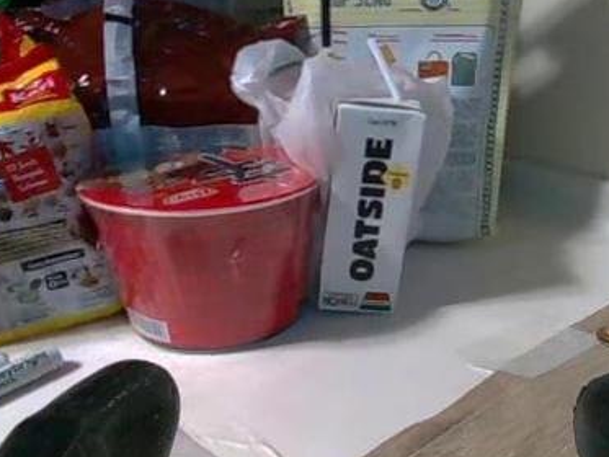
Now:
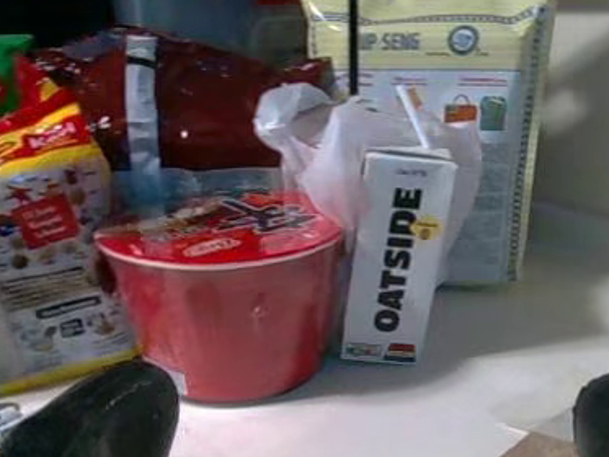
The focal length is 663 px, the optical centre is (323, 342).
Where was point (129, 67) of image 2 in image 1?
[107, 25]
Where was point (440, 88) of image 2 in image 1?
[413, 45]
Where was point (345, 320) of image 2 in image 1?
[321, 270]
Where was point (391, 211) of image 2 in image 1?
[363, 161]
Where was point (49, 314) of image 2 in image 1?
[34, 266]
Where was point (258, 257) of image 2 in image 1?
[235, 204]
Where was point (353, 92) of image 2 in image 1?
[325, 46]
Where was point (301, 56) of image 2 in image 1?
[277, 15]
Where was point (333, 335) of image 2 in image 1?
[311, 285]
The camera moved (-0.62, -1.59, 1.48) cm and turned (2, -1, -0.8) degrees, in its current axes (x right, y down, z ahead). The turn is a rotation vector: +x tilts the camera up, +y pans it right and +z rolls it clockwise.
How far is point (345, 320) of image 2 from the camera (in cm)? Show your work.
Same point in image 1: (321, 270)
Lens distortion: small
Corrected for the turn = (321, 270) rotated by (-2, 1, 0.8) degrees = (333, 293)
Shift in y = 293 − 320 = -27 px
Pixels from centre = 293 − 342 = -49 px
Depth = (focal length × move down − pixels from centre × move ahead) ÷ shift = (663 × (-1.59) − (-49) × 1.48) ÷ (-27) = (-1054.17 − (-72.52)) ÷ (-27) = -981.65 ÷ (-27) = 36.4 cm
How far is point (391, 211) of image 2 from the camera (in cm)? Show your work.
Same point in image 1: (363, 161)
Lens distortion: small
Corrected for the turn = (363, 161) rotated by (-2, 1, 0.8) degrees = (377, 186)
Shift in y = 186 − 211 = -25 px
Pixels from centre = 186 − 342 = -156 px
Depth = (focal length × move down − pixels from centre × move ahead) ÷ shift = (663 × (-1.59) − (-156) × 1.48) ÷ (-25) = (-1054.17 − (-230.88)) ÷ (-25) = -823.29 ÷ (-25) = 32.9 cm
